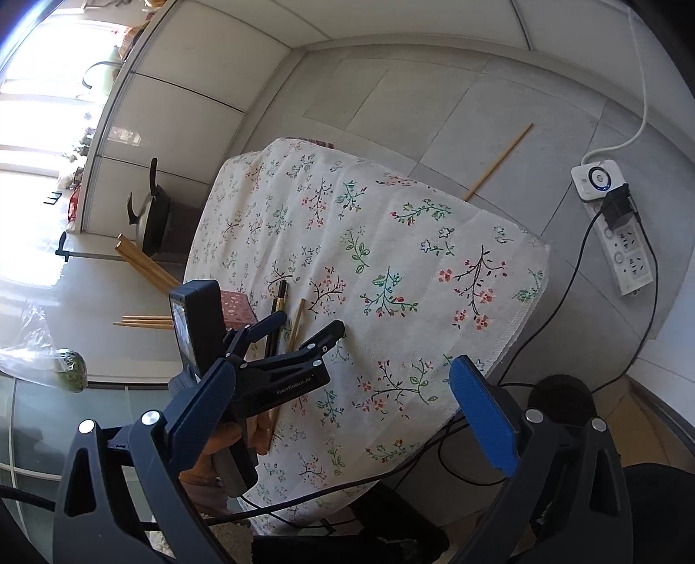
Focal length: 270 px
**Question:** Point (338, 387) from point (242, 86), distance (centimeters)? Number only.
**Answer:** 131.5

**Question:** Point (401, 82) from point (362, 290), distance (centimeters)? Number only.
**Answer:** 65.5

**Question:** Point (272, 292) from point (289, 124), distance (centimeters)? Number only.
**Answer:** 87.5

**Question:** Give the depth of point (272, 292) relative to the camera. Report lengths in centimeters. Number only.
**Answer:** 34.1

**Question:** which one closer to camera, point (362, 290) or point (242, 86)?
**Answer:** point (362, 290)

